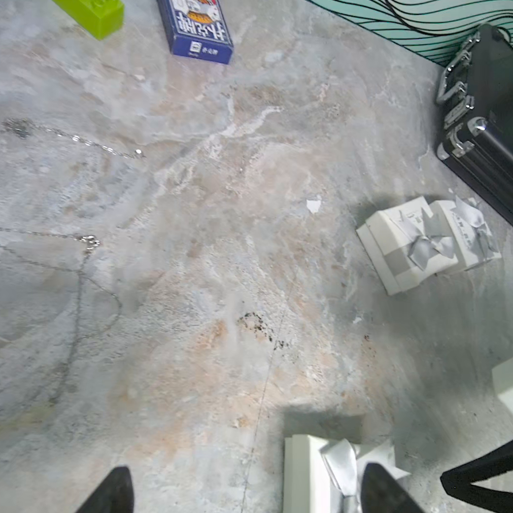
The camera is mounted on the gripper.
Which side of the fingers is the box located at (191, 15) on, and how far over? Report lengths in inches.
2.0 in to the left
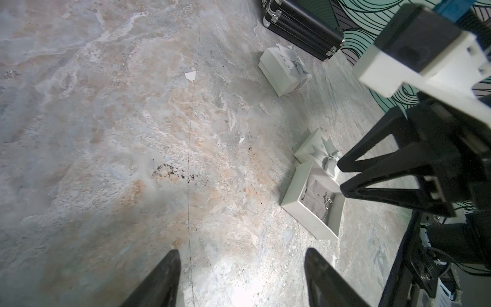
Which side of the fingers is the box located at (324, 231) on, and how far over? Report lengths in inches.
4.2 in to the right
